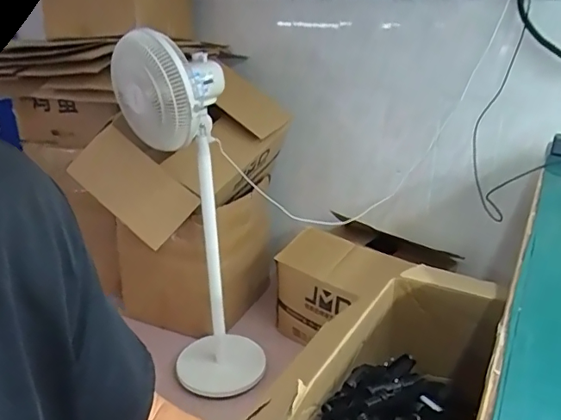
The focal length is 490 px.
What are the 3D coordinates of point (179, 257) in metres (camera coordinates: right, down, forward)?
(-0.364, 0.173, 1.757)

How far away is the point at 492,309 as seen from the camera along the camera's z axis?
89.8cm

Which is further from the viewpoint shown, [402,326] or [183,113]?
[183,113]

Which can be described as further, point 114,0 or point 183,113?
point 114,0

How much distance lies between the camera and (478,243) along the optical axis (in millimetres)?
1549

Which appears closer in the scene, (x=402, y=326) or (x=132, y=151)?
(x=402, y=326)

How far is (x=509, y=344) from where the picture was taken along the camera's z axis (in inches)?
22.25

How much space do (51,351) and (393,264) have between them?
143.6 cm

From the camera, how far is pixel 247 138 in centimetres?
165.8

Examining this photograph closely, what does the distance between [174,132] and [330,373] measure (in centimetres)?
67.9

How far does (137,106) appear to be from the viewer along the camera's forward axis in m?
1.207

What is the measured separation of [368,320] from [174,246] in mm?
1042

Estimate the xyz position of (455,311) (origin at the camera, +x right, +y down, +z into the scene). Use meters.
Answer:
(0.332, 0.194, 0.923)

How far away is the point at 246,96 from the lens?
174.1cm

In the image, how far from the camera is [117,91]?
1.241m

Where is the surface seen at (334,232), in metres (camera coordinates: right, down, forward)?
(0.196, 0.083, 1.762)

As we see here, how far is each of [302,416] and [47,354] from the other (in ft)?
1.690

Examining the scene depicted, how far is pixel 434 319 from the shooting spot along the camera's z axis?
938 millimetres

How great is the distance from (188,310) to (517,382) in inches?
54.04

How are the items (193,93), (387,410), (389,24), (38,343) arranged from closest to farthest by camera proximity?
(38,343), (387,410), (193,93), (389,24)

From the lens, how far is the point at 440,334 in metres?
0.929

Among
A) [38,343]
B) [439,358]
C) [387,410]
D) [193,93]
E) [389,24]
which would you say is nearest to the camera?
[38,343]

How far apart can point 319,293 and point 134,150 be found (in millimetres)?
748
